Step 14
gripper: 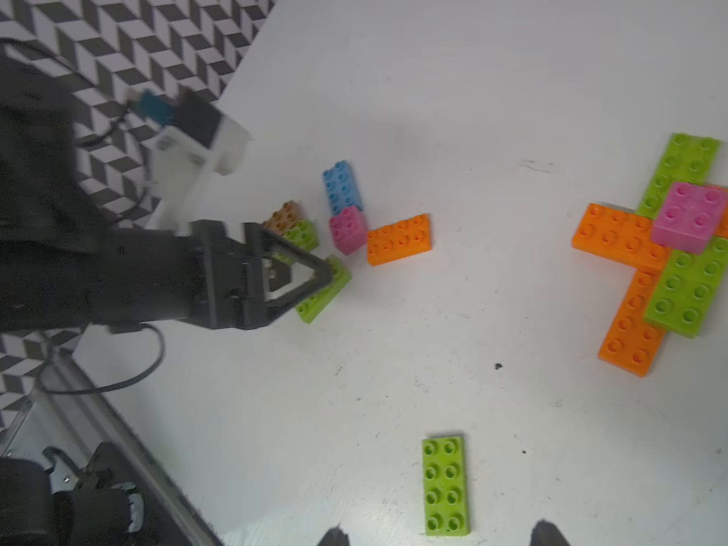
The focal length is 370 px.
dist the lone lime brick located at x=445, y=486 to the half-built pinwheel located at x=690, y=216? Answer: approx. 0.23 m
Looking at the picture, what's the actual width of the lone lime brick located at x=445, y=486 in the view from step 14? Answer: approx. 0.03 m
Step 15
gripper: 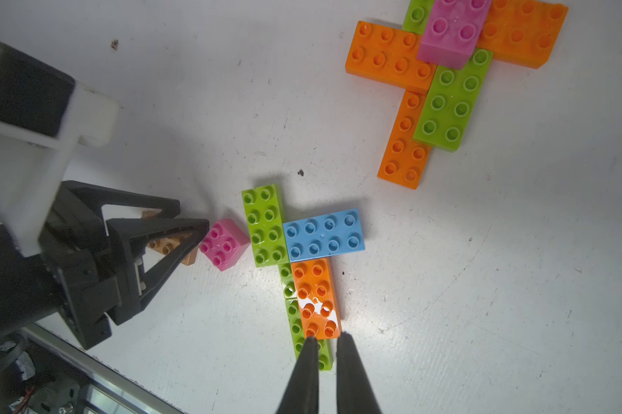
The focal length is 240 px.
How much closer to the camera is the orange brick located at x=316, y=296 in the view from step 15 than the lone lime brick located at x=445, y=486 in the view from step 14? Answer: 0.07 m
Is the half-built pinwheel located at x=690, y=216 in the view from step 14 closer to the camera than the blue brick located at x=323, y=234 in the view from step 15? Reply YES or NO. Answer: NO
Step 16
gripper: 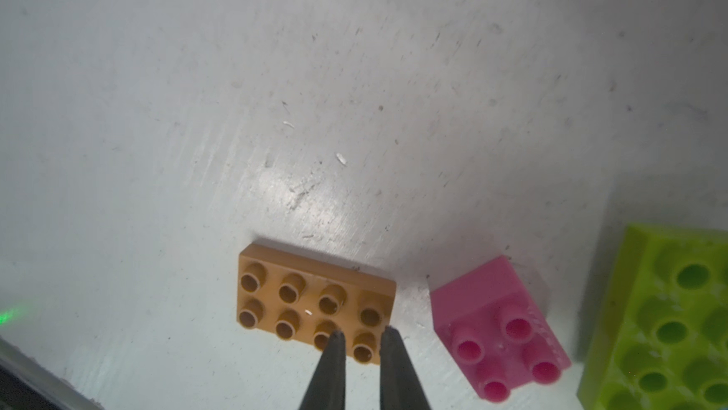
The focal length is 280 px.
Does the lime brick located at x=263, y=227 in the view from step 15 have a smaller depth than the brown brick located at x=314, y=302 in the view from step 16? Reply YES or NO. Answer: NO
